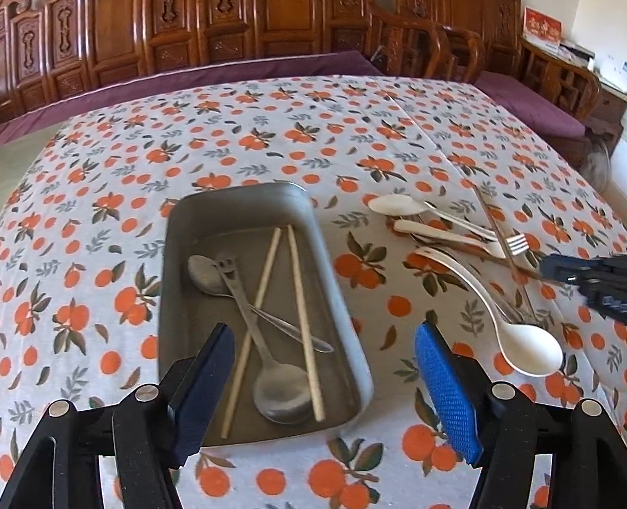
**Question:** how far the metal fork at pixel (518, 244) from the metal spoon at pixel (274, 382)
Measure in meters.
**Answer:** Approximately 0.280 m

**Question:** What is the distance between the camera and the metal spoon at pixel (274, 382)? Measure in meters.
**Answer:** Approximately 0.203 m

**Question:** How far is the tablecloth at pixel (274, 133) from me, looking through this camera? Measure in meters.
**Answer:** Approximately 0.453 m

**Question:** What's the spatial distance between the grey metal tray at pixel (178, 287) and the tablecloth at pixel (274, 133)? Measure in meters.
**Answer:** Approximately 0.292 m

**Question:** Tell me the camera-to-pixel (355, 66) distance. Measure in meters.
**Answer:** Approximately 1.014 m

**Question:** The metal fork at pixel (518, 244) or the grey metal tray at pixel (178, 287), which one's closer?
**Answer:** The grey metal tray

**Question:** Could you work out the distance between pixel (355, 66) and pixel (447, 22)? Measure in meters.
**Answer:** Approximately 0.577 m

